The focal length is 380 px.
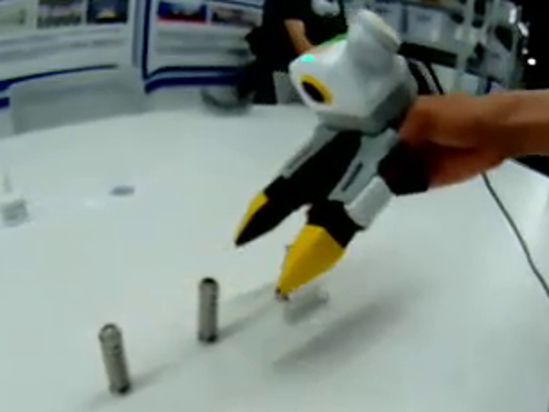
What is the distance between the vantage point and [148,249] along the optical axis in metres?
0.40

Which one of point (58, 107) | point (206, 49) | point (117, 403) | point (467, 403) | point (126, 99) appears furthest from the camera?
point (206, 49)

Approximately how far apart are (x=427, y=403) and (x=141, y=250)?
0.32m

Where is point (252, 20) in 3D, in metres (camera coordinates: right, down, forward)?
(-0.133, -1.398, 2.622)

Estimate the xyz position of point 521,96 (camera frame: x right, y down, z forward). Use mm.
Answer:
(186, -92, 240)

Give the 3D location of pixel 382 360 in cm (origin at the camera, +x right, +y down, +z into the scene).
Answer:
(9.2, 12.5, 29.1)

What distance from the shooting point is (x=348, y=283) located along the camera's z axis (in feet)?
1.29

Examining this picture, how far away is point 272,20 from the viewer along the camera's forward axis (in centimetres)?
145.0

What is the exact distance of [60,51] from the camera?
1.76 metres

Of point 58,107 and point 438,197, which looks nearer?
point 438,197

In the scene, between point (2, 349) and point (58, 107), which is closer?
point (2, 349)

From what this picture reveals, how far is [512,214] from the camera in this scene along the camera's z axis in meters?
0.73

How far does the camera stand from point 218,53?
8.355 ft

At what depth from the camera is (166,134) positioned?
895 millimetres

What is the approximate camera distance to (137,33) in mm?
2058

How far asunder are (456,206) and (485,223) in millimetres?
77

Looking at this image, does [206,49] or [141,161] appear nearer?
[141,161]

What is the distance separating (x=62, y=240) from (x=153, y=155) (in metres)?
0.35

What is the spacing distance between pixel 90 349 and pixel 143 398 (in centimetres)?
6.6

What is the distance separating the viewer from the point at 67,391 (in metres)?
0.21

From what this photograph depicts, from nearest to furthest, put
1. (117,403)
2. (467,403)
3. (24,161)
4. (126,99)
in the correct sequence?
(117,403) → (467,403) → (24,161) → (126,99)

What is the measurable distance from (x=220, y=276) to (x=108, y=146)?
538 millimetres

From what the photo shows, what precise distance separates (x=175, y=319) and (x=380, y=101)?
0.23 m
